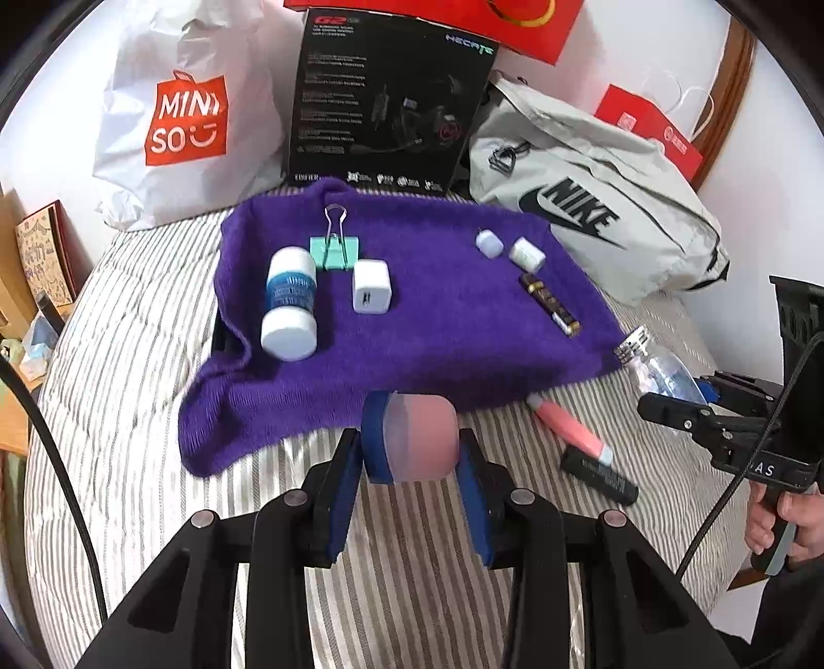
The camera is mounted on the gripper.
> Depth check: which is nearer the camera, the black box at column 387, row 98 or the white-and-blue bottle at column 289, row 304?
the white-and-blue bottle
> how long is the white charger cube at column 371, row 293
4.2 cm
> Verify: width of the white charger cube at column 371, row 293 > 1 cm?
yes
> Tell me which of the green binder clip at column 335, row 247 and the blue lid at column 375, row 438 sits nearer to the lens.
the blue lid
> Given the grey Nike bag at column 591, row 205 and the purple cloth at column 438, row 329, return the one closer to the camera.
the purple cloth
> What depth would a depth sensor at the camera report for the brown stick at column 550, row 304?
28.1 cm
